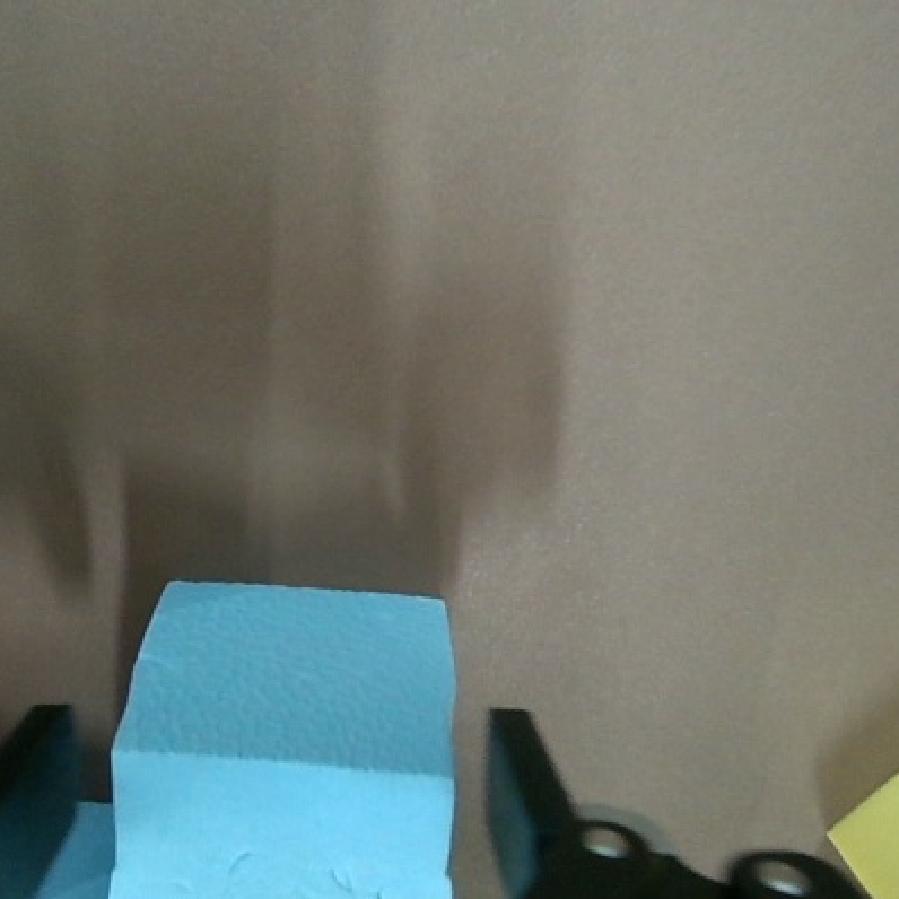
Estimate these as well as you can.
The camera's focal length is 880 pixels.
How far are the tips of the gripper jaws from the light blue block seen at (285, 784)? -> 1.4 in
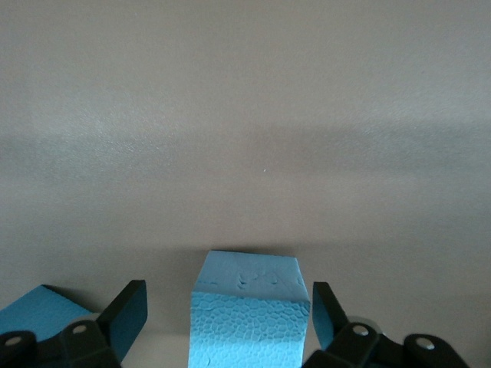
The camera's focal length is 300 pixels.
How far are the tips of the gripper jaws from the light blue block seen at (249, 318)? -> 0.9 in
